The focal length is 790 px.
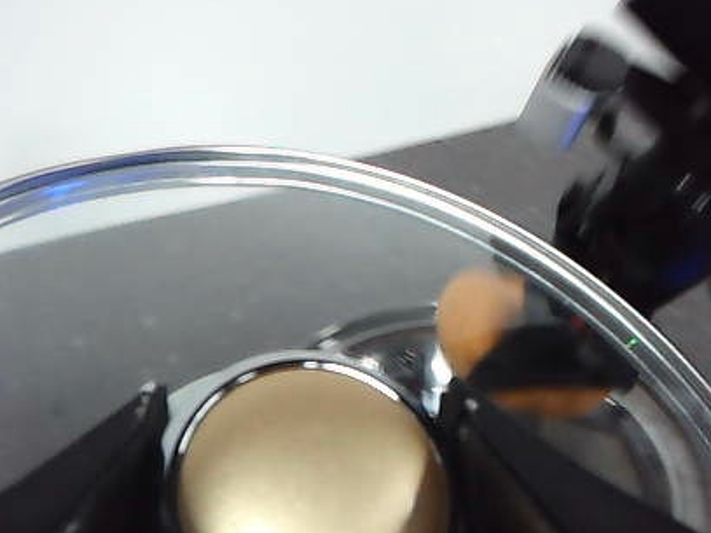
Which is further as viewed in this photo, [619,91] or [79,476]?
[619,91]

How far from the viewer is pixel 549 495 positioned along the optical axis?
0.092m

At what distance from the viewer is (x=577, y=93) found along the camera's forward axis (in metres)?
0.337

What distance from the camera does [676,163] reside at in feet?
1.065

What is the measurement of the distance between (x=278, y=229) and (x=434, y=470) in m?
0.731

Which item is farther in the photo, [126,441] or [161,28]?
[161,28]

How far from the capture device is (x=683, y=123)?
0.320m

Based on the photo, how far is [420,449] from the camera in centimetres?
11.4

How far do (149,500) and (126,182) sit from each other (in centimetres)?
11.9

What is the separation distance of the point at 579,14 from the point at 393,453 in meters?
0.935

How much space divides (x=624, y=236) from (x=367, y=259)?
45.5 centimetres

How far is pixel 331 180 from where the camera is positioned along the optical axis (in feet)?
0.739

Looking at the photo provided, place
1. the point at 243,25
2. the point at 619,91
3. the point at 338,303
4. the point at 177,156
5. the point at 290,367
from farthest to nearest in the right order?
the point at 243,25, the point at 338,303, the point at 619,91, the point at 177,156, the point at 290,367

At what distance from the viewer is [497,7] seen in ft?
2.944

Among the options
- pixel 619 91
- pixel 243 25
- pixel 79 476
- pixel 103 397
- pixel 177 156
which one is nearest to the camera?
pixel 79 476

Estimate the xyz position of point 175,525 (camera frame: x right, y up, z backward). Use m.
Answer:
(-0.024, -0.034, -0.104)

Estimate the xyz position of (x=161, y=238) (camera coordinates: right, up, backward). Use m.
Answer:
(-0.205, 0.029, -0.825)

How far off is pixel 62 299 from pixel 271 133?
11.42 inches

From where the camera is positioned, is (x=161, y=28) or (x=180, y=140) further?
(x=180, y=140)

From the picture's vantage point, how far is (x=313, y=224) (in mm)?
844

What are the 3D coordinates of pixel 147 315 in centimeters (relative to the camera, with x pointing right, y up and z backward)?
(-19.2, -4.5, -72.2)

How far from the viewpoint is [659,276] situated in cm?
34.5

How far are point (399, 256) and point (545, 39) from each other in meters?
0.353
